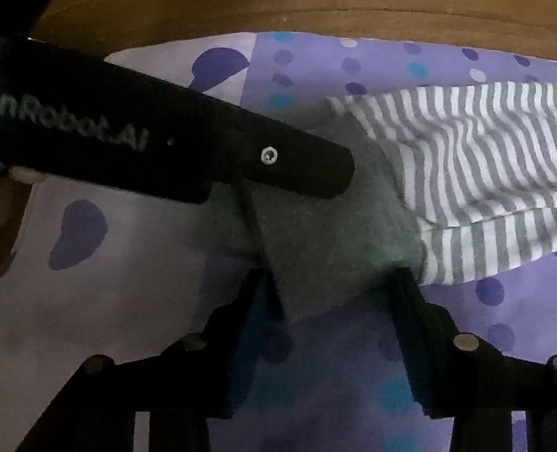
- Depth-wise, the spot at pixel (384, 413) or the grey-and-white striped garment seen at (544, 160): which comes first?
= spot at pixel (384, 413)
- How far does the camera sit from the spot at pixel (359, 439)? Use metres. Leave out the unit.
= 0.105
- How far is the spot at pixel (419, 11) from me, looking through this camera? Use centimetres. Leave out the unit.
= 19.5
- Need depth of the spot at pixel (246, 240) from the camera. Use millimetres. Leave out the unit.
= 145
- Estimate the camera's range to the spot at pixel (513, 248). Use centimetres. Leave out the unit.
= 12.2
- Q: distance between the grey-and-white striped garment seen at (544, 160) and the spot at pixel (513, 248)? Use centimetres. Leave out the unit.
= 6.0
